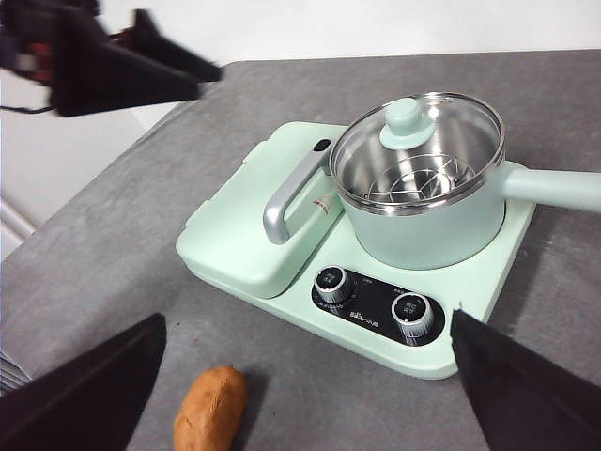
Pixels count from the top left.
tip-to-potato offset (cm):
9.2 left / 23.6 down / 19.2 forward
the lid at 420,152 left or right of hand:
right
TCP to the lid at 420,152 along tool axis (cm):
28.3
